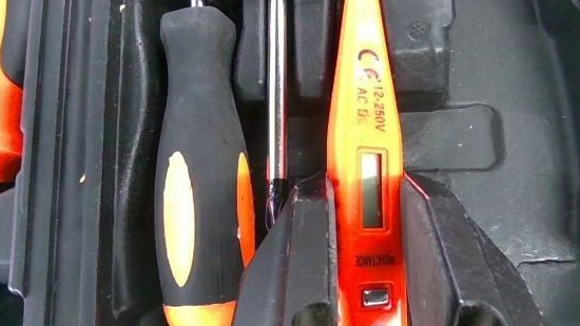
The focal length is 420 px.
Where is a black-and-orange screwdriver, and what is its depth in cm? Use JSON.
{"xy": [203, 181], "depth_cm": 9.7}
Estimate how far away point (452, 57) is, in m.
0.121
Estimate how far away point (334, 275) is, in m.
0.064
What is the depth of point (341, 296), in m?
0.089
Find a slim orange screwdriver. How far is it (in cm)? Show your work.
Pixel: (365, 160)
Edge pixels: (326, 156), (401, 154)
Size in pixels = √((401 - 326)² + (156 - 154)²) = 75 px
Real size ≈ 1.7 cm
Distance = focal length · real size / size in pixels = 420 · 1.7 / 75 = 9.5 cm
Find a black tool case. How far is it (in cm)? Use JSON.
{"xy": [528, 52], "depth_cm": 12.1}
